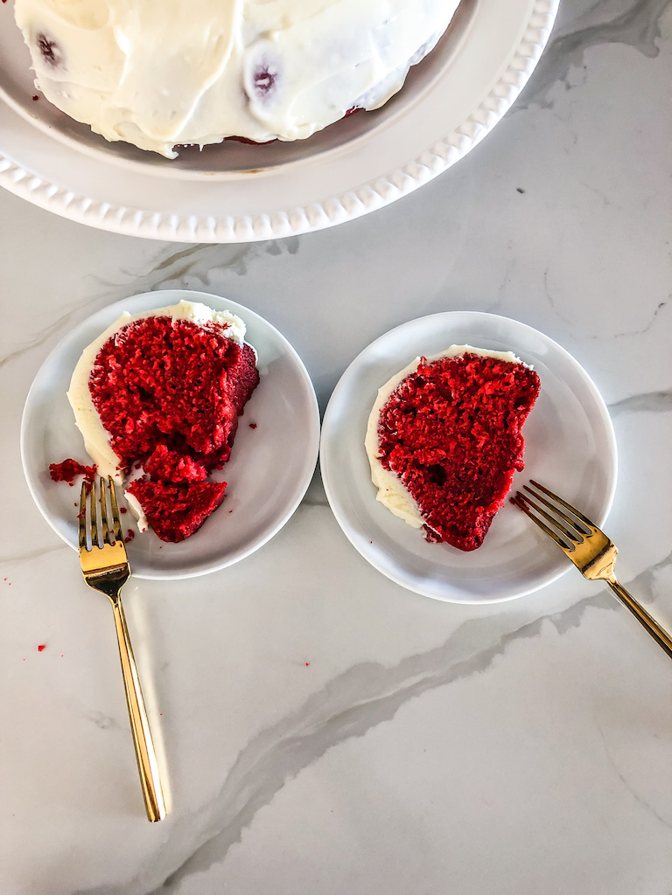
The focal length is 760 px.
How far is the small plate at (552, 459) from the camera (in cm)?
42.4
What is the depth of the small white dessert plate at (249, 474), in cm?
42.3
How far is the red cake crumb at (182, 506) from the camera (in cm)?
41.0
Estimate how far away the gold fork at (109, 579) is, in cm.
40.9
